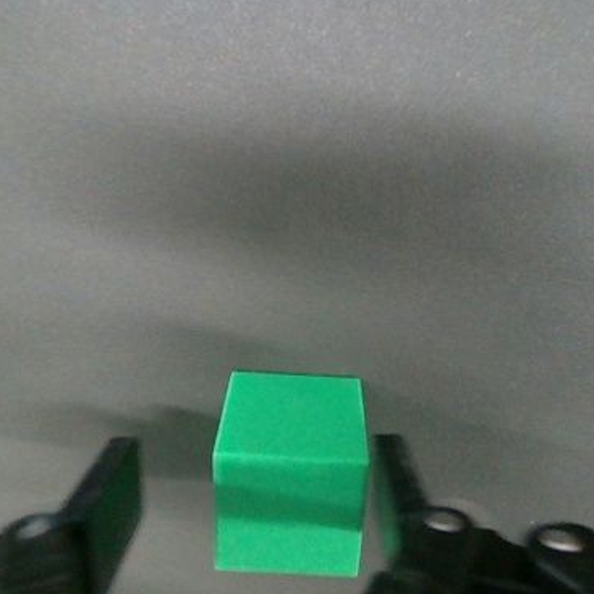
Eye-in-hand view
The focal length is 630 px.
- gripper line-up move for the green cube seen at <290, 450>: 0.9 cm right, then 2.0 cm up
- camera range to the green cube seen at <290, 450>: 14.2 cm
